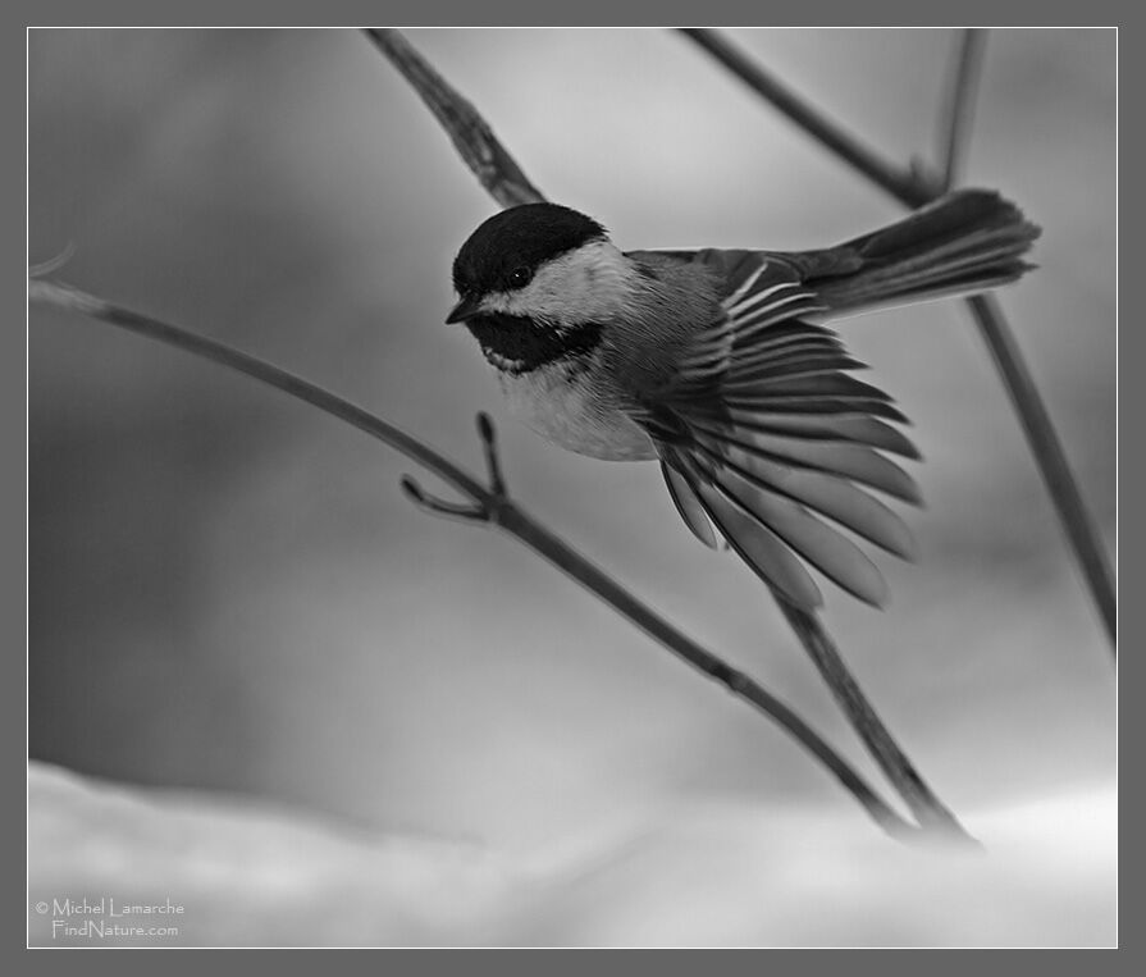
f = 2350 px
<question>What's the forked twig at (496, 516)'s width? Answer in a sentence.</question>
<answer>Measured across, the forked twig at (496, 516) comes to 0.7 cm.</answer>
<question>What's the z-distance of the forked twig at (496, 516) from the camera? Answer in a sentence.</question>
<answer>The scene depth at the forked twig at (496, 516) is 50.1 cm.</answer>
